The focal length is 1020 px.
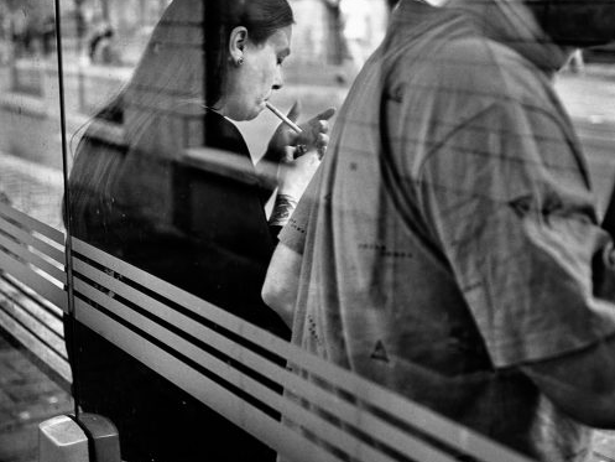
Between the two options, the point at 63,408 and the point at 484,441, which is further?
the point at 63,408

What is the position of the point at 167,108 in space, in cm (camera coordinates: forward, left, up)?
(219, 29, 26)

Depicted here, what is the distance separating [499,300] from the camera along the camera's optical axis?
1.32 m

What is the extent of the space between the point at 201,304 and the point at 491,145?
0.90 meters

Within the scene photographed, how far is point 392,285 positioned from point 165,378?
85cm

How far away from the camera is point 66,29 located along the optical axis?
248 cm

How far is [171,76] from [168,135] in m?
0.14

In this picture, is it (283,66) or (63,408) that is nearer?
(283,66)

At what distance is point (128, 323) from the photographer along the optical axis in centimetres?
230

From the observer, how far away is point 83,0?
2.44 meters

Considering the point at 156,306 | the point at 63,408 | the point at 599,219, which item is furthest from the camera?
the point at 63,408

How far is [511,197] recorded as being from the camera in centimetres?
127

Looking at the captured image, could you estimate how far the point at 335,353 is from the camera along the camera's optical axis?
5.38 ft

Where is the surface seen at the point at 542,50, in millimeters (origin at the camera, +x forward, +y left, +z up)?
(1230, -288, 222)

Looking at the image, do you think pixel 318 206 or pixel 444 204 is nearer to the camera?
pixel 444 204

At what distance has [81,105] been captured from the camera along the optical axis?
245 centimetres

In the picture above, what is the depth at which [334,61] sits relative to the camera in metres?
1.64

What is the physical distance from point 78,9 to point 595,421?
5.32 feet

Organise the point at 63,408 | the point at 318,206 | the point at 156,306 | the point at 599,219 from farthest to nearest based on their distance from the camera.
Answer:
the point at 63,408 → the point at 156,306 → the point at 318,206 → the point at 599,219

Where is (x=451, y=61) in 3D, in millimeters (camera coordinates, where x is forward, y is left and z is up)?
(1355, -192, 227)

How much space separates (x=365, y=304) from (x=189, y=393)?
0.66m

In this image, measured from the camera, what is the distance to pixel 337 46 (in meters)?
1.64

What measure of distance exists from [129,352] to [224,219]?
0.48 metres
